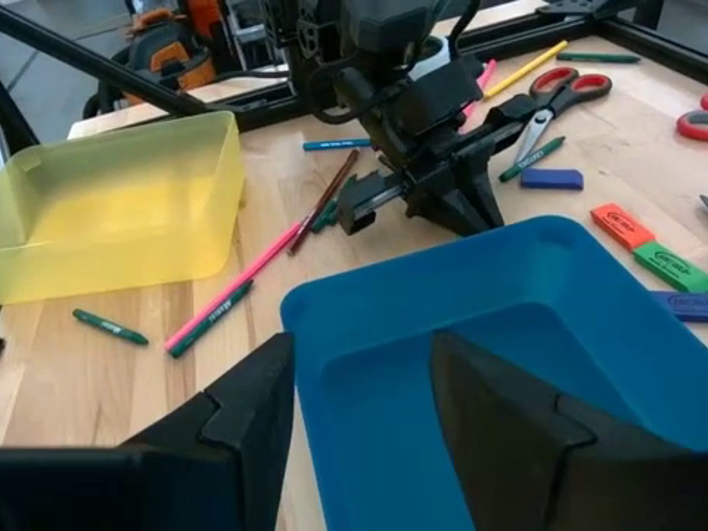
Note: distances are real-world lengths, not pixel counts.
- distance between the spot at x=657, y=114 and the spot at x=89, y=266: 54.1 centimetres
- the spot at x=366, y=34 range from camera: 32.5 centimetres
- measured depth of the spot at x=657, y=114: 48.2 centimetres
